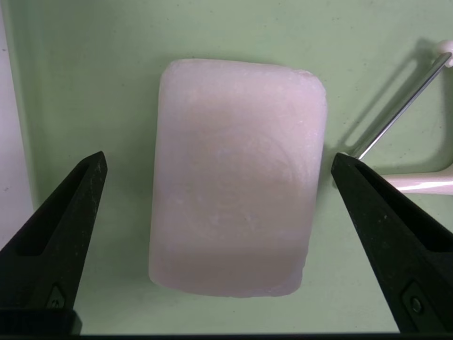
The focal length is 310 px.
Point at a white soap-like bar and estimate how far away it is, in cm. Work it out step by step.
Pixel: (235, 177)
Edge pixels: (229, 296), (245, 62)
Span in pixels = √((245 - 229)² + (296 - 62)²) = 235 px
Actual span ≈ 8.7 cm
Depth = focal length × actual span / span in pixels = 310 × 8.7 / 235 = 11.5 cm
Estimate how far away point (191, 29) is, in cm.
12.8
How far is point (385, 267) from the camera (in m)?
0.089
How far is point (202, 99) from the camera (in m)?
0.106
